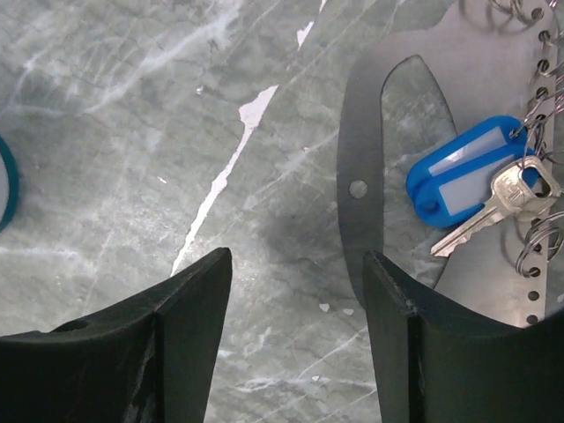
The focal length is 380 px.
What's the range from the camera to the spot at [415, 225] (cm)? 15.6 cm
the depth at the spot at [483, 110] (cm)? 14.3 cm
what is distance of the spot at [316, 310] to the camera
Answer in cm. 17.2 cm
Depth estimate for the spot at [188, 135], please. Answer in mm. 174 mm
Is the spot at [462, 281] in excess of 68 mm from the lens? Yes
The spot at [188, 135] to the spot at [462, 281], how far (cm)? 13.5 cm
